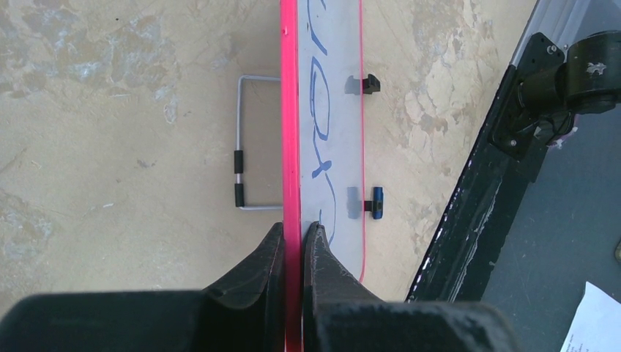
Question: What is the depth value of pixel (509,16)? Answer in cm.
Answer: 48.3

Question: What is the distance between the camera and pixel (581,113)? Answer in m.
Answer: 0.396

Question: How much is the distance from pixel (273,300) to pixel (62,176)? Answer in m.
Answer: 0.332

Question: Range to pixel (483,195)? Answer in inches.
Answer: 18.1

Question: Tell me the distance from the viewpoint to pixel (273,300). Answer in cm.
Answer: 7.8

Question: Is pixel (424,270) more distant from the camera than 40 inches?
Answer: no

